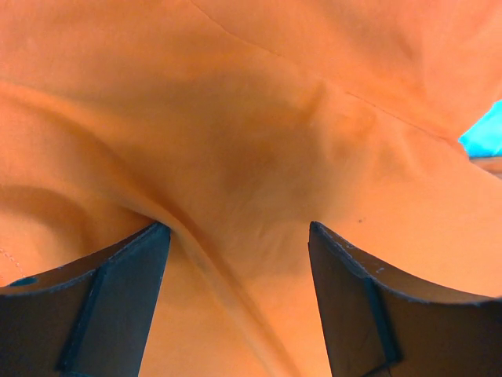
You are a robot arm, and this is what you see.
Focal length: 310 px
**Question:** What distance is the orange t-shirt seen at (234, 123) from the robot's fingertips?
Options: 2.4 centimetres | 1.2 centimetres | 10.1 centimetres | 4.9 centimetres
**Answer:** 4.9 centimetres

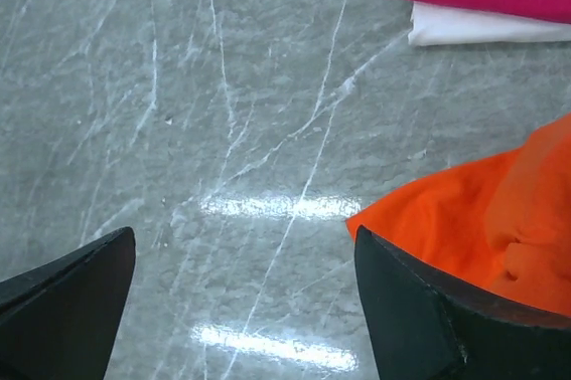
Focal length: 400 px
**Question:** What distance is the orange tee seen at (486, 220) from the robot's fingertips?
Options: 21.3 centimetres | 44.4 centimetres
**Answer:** 21.3 centimetres

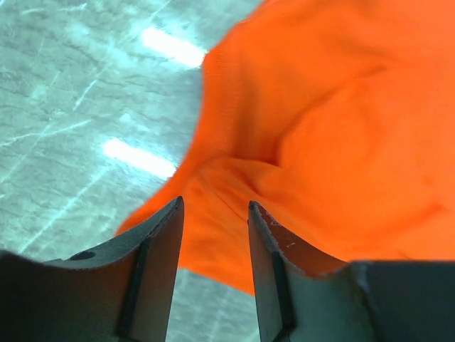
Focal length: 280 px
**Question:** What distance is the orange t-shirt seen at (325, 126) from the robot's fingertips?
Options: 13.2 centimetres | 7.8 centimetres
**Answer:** 13.2 centimetres

